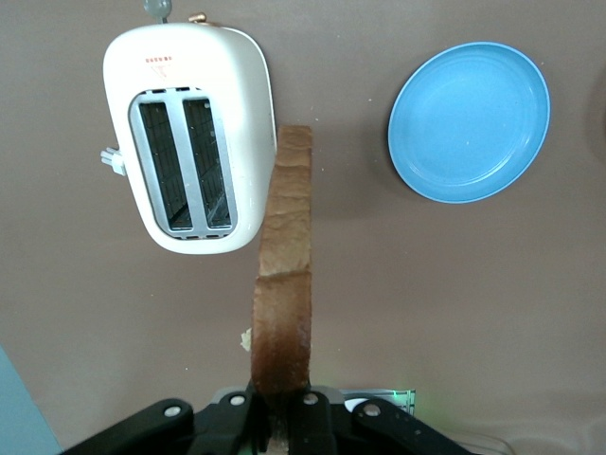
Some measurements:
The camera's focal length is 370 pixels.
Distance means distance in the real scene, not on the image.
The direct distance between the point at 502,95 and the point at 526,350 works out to 44.4 centimetres.
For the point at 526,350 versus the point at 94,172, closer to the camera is the point at 94,172.
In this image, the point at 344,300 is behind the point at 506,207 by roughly 8.4 centimetres.
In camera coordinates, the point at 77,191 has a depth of 55.0 centimetres.
